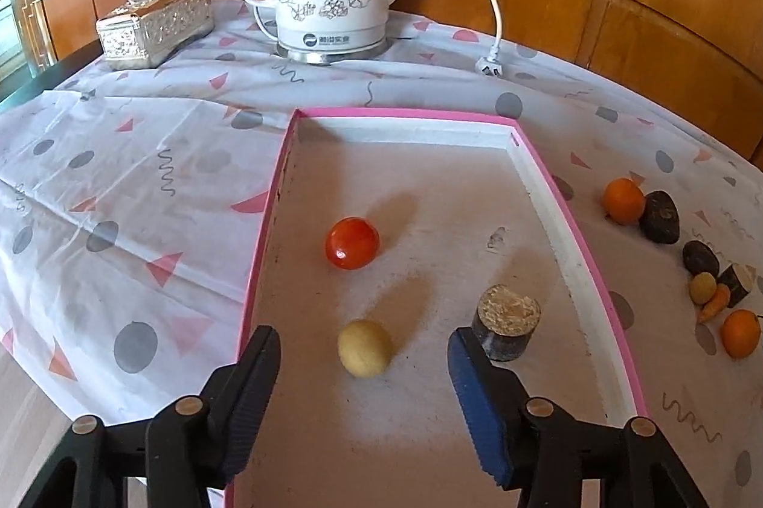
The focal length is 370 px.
Query: Which way should the camera pan to push the silver tissue box @ [142, 31] further from the centre of the view, right or left?
(A) left
(B) right
Result: (B) right
Query: As a diptych made by cutting this image in two, which panel shows the silver tissue box @ [142, 31], right or left?
(A) left
(B) right
Result: (A) left
Query: Shooting from very close at one fixed distance, which of the red tomato @ [353, 238] or the silver tissue box @ [142, 31] would need fewer photos stitched together to cover all of it?
(A) the silver tissue box
(B) the red tomato
Result: (B) the red tomato
Query: If the silver tissue box @ [142, 31] were used as a stand-in for the size of the red tomato @ [353, 238], would that underestimate or overestimate the size of the red tomato @ [353, 238]?
(A) underestimate
(B) overestimate
Result: (B) overestimate
